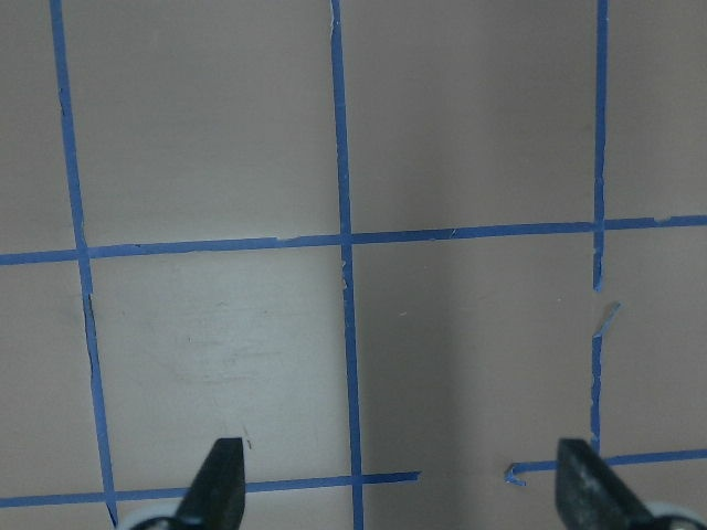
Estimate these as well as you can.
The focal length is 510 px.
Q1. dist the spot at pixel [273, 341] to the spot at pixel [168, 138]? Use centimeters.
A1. 20.9

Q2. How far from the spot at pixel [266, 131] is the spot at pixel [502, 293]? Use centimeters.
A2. 26.7

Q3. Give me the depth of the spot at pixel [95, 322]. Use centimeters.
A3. 47.6

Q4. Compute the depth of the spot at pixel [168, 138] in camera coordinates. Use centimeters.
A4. 45.8

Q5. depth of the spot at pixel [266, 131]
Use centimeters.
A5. 46.1

